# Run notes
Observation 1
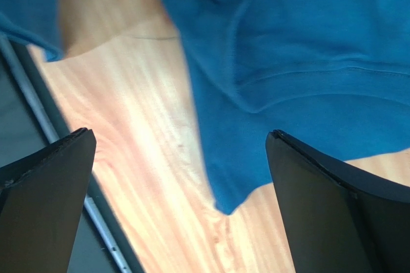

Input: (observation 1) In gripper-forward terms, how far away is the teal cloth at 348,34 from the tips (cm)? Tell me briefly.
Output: 8.2 centimetres along the approach axis.
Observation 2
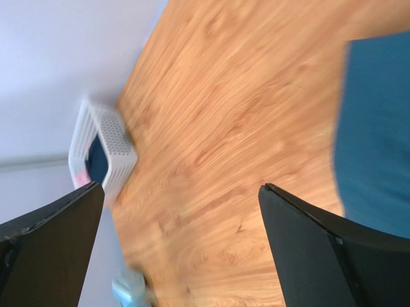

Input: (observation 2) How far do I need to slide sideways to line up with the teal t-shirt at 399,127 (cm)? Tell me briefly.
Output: For the teal t-shirt at 399,127: 23.7 centimetres right.
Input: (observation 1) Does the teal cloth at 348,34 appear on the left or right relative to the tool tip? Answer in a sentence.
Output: It's right for the teal cloth at 348,34.
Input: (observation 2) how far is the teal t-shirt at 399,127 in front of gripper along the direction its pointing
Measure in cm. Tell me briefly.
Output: Approx. 12.7 centimetres.
